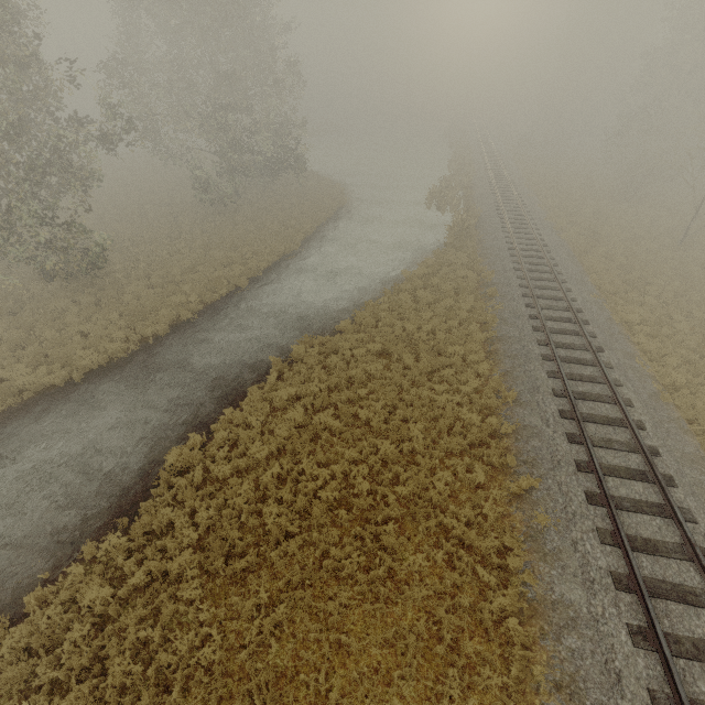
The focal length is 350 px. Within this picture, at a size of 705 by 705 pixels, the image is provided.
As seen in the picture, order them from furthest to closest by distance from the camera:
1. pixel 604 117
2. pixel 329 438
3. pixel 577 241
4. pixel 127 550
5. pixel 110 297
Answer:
pixel 604 117, pixel 577 241, pixel 110 297, pixel 329 438, pixel 127 550

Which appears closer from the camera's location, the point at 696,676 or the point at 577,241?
the point at 696,676

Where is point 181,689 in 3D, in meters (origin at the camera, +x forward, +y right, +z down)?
(7.04, -3.42, 6.72)

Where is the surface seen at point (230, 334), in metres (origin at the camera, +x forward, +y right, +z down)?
(16.59, -5.73, -0.86)

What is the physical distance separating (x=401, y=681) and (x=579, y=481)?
6.65m

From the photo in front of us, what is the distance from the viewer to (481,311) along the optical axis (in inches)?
677

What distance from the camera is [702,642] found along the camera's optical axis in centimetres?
696

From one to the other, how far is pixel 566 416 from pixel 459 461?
395 centimetres

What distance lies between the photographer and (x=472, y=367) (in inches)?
558

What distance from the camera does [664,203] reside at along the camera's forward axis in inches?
1187

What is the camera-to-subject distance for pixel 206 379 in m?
14.2

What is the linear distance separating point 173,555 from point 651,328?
20306 mm

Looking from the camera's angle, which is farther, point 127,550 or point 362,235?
point 362,235

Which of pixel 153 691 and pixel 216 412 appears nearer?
pixel 153 691

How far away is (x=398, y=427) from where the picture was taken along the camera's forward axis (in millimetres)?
11508

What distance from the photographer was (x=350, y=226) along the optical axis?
91.2 ft

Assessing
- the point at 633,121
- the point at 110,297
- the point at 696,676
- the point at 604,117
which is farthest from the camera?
the point at 604,117

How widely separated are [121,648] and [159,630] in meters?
0.68

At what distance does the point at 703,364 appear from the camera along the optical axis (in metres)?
13.7

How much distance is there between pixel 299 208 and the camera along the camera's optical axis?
30.1 metres

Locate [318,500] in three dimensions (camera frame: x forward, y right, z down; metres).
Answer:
(9.60, -0.92, 4.04)

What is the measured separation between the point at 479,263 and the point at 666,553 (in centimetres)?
1655
